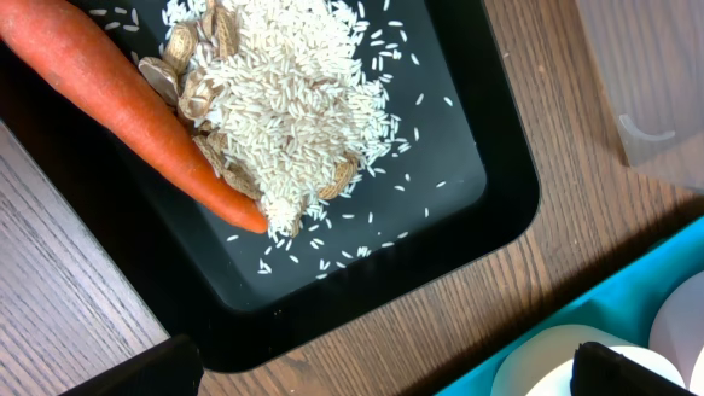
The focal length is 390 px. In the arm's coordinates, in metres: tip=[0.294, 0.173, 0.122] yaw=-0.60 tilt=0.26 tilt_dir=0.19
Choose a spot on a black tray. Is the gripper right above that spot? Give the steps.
Black tray: pixel (248, 318)
Going straight down, the gripper lands at: (344, 217)
Gap right in the picture ≈ -0.054 m
Gap up in the picture ≈ -0.055 m
Picture right, in the arm's axes = (cos(yaw), sin(yaw)) = (cos(-0.60), sin(-0.60)) = (0.825, -0.565)
Picture up, in the arm's axes = (-sin(yaw), cos(yaw)) = (0.565, 0.825)
Move = gap right · picture right + gap up · picture up = -0.054 · (0.825, -0.565) + (-0.055) · (0.565, 0.825) = (-0.076, -0.015) m
Target = tip + move = (0.294, 0.173) + (-0.076, -0.015) = (0.218, 0.158) m
Distance to move = √((-0.076)² + (-0.015)²) = 0.077 m
Lined up (within 0.02 m)? 0.077 ≥ 0.02, so no
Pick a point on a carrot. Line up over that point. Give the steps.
Carrot: pixel (50, 31)
Going straight down, the gripper lands at: (344, 217)
Gap right in the picture ≈ -0.110 m
Gap up in the picture ≈ 0.085 m
Picture right, in the arm's axes = (cos(yaw), sin(yaw)) = (cos(-0.60), sin(-0.60)) = (0.825, -0.565)
Picture up, in the arm's axes = (-sin(yaw), cos(yaw)) = (0.565, 0.825)
Move = gap right · picture right + gap up · picture up = -0.110 · (0.825, -0.565) + 0.085 · (0.565, 0.825) = (-0.043, 0.132) m
Target = tip + move = (0.294, 0.173) + (-0.043, 0.132) = (0.251, 0.305) m
Distance to move = √((-0.043)² + 0.132²) = 0.139 m
Already lined up (within 0.02 m)? 0.139 ≥ 0.02, so no
